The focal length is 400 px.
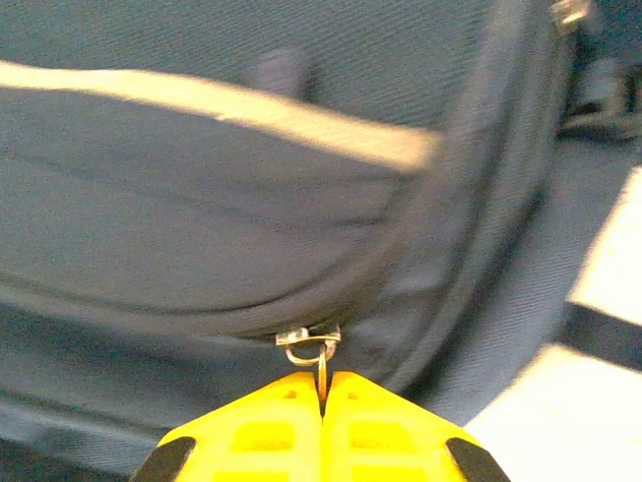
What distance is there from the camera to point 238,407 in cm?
7.4

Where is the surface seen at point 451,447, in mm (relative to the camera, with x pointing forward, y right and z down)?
(61, 20, 32)

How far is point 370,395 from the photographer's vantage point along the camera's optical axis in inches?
3.12

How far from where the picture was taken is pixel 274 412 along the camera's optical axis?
72 mm

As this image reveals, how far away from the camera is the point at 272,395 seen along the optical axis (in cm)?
7.9

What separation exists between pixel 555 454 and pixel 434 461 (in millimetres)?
161

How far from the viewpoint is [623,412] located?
0.580ft

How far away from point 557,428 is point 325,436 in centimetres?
16.5

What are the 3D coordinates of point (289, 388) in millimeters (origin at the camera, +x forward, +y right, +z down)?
(82, -7, 30)

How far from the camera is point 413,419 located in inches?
2.75

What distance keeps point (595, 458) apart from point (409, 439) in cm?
16.4

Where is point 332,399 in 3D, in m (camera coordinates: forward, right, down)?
(0.078, 0.002, 0.031)

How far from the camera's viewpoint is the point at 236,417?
0.07 metres

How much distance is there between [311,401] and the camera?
0.08 meters

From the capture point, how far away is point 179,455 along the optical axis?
0.192 feet
